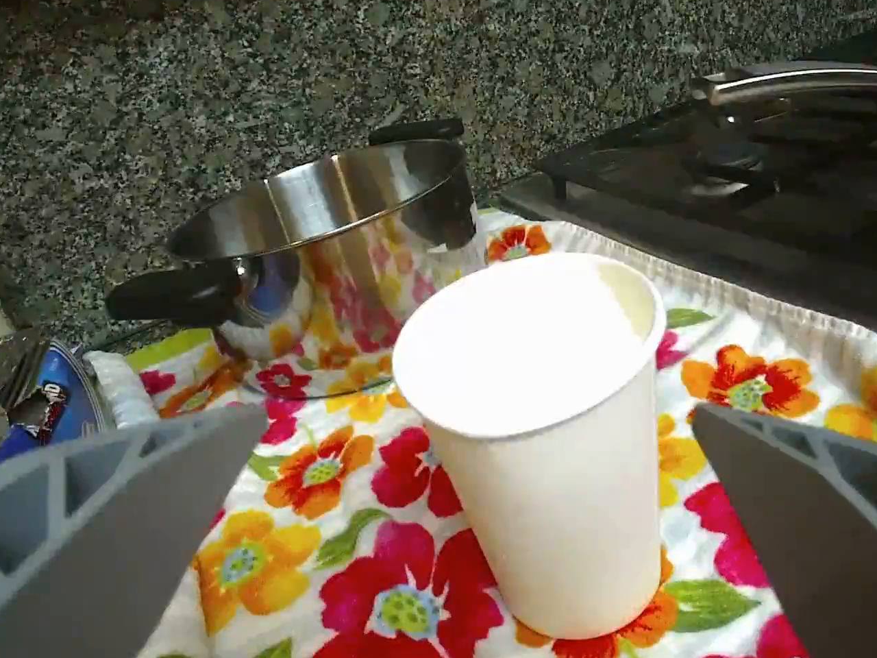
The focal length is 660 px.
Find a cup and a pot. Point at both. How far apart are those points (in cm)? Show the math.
Cup: at (523, 366), depth ≈ 22.9 cm
Pot: at (310, 266), depth ≈ 33.5 cm
Difference in the image plane ≈ 10.5 cm
Depth difference = 33.5 − 22.9 = 10.6 cm
Straight-line distance = √(difference in the image plane² + depth difference²) = √(10.5² + 10.6²) = 14.9 cm
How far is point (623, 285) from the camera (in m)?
0.215
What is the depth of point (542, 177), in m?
0.654
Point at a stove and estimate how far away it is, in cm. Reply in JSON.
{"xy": [803, 201], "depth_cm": 43.7}
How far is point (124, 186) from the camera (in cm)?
54.7
